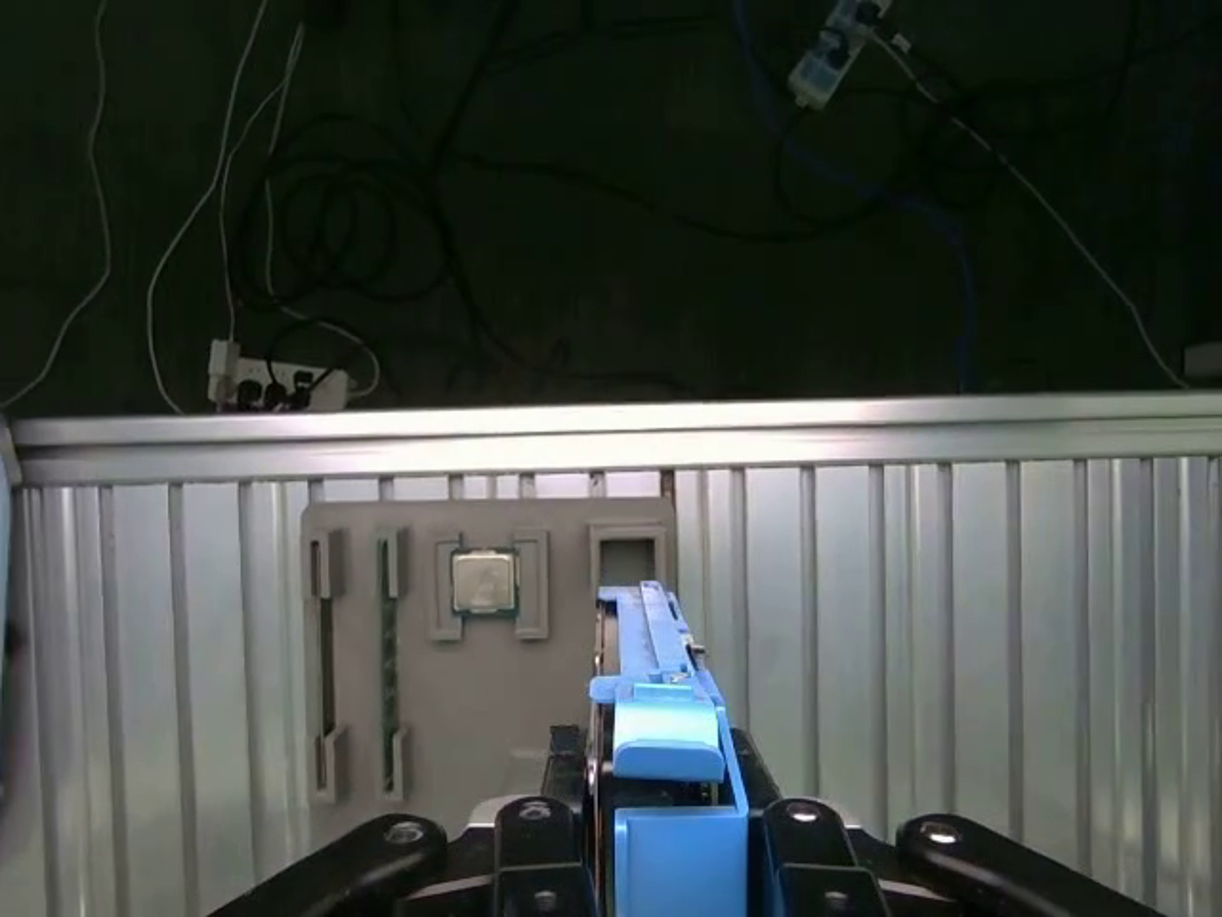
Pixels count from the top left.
In reality, the processor chip is 0.035m wide.
The distance of the disk at (x=657, y=694) from the processor chip at (x=482, y=581) is about 0.282m.
Of the pair the disk and the grey fixture tray, the one farther out is the grey fixture tray.
